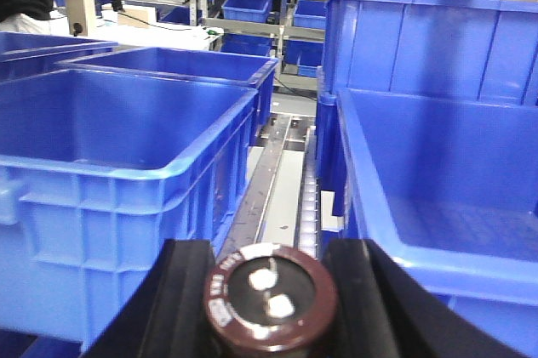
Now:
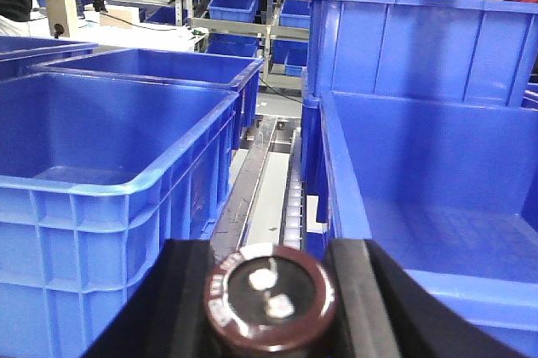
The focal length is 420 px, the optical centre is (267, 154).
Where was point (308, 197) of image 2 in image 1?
[323, 193]
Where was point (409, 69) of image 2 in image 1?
[425, 68]
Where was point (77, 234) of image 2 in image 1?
[115, 215]
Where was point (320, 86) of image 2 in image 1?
[337, 84]
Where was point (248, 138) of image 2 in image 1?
[263, 135]
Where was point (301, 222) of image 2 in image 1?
[317, 216]
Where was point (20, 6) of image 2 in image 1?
[41, 5]
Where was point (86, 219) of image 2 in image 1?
[123, 202]
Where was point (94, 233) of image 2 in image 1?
[131, 215]
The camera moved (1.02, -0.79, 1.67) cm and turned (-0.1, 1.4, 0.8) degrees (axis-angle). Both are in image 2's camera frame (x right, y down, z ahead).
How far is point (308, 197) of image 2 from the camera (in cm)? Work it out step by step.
Same point in image 1: (323, 193)
Lens distortion: small
Corrected for the turn = (323, 193) rotated by (0.1, -1.4, -0.8) degrees = (313, 191)
Disparity in y = 191 - 197 = -6 px, too small to triangulate
Estimated depth ≈ 69.4 cm
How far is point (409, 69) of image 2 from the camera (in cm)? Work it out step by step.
Same point in image 1: (425, 68)
Lens distortion: small
Corrected for the turn = (425, 68) rotated by (0.1, -1.4, -0.8) degrees = (412, 66)
Disparity in x = 412 - 409 = 3 px, too small to triangulate
Estimated depth ≈ 61.1 cm
